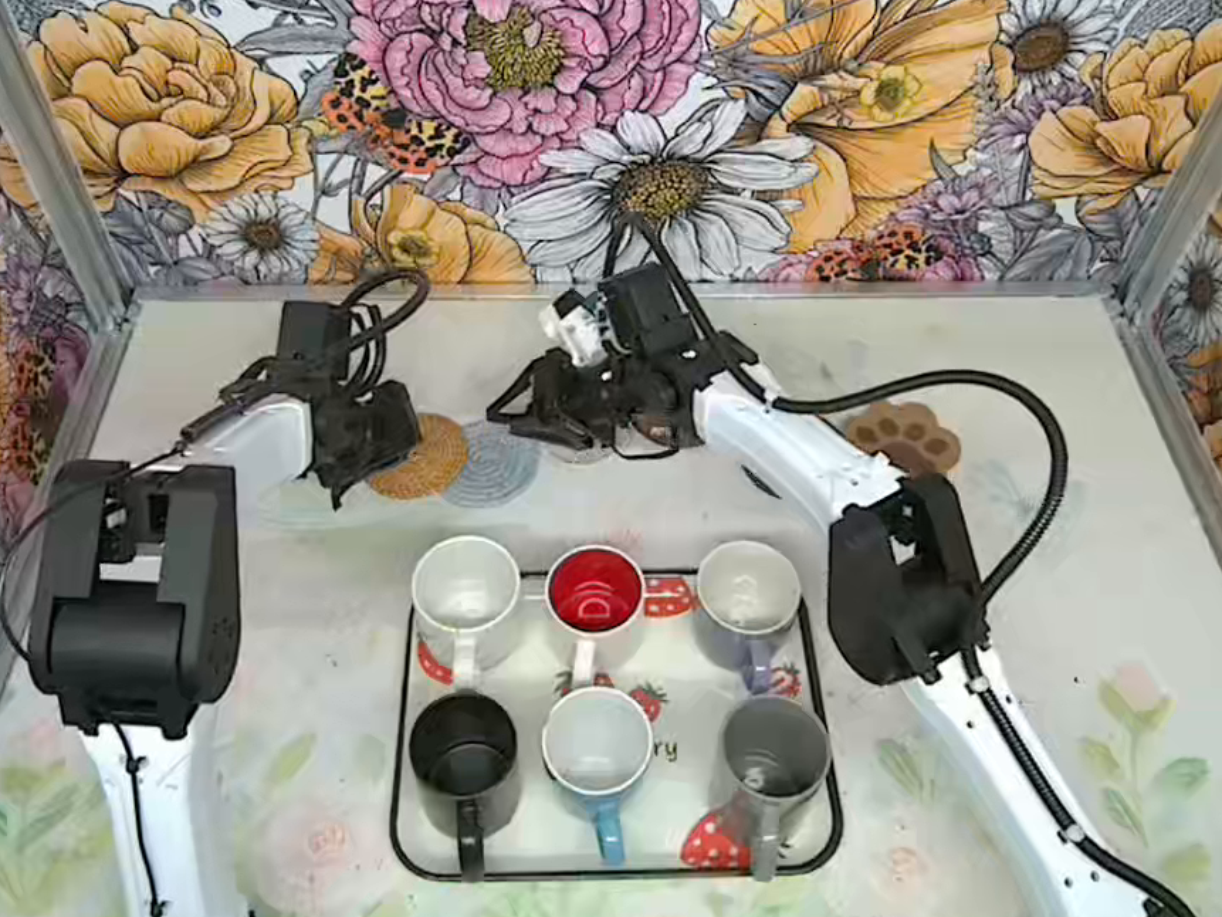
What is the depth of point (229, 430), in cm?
67.6
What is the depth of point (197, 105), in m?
1.098
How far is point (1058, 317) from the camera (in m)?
1.248
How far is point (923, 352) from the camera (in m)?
1.220
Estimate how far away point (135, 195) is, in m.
1.190
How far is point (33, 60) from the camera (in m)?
1.058
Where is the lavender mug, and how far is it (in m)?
(755, 586), 0.934 m
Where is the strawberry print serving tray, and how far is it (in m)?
(662, 761), 0.892 m
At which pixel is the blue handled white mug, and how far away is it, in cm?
(596, 743), 85.9 cm
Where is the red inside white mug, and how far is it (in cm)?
(595, 594), 96.5 cm
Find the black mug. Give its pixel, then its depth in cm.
(463, 755), 87.5 cm
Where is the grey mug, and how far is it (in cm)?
(774, 755), 86.0 cm
